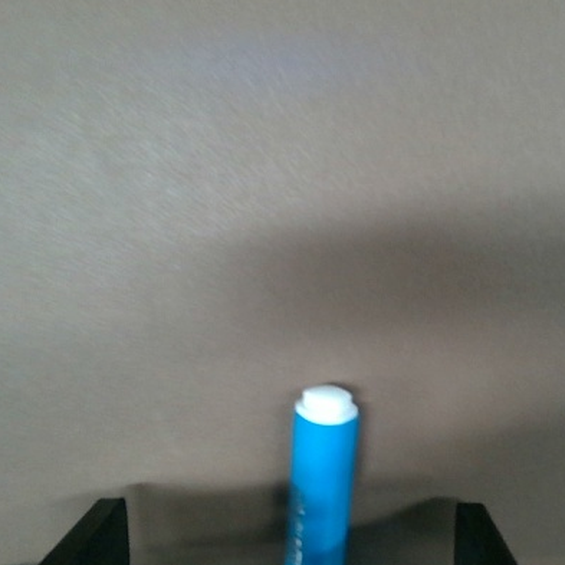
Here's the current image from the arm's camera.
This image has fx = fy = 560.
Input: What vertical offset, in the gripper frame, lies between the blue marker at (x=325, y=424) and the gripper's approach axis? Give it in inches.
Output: up 1.3 in
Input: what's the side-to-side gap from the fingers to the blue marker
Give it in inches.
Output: right 0.3 in
